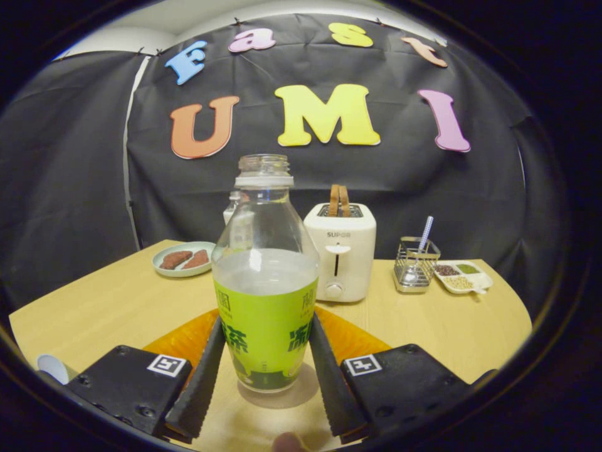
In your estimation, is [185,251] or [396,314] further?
[185,251]

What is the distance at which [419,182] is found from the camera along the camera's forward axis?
22.07 inches

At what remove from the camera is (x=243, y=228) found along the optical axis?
0.096 meters

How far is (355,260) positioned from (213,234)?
53.2cm

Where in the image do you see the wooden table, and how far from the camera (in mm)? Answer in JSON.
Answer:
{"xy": [113, 307], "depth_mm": 218}

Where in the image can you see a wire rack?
[415,267]

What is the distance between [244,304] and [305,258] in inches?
1.56

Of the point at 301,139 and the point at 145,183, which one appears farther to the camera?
the point at 145,183

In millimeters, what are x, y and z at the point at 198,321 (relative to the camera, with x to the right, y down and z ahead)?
(-63, 71, 103)

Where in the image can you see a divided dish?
(463, 276)

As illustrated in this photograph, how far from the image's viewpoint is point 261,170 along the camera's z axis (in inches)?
3.89

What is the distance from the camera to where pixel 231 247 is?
0.094 metres

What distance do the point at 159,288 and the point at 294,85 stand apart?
2.610 ft

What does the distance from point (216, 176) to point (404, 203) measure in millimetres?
632

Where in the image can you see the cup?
[53, 368]

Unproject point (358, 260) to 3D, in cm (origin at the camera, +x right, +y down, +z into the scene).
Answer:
(9.6, 6.3, 31.9)

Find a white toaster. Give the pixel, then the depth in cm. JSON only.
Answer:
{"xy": [342, 253], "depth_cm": 31.6}

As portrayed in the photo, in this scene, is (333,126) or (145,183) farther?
(145,183)

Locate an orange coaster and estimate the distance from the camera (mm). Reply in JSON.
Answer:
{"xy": [178, 341], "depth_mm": 75}

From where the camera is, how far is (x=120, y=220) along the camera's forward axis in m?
0.668

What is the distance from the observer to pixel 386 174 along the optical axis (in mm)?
572

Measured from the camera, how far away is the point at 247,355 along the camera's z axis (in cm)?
9.4

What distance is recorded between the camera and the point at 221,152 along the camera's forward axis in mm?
607
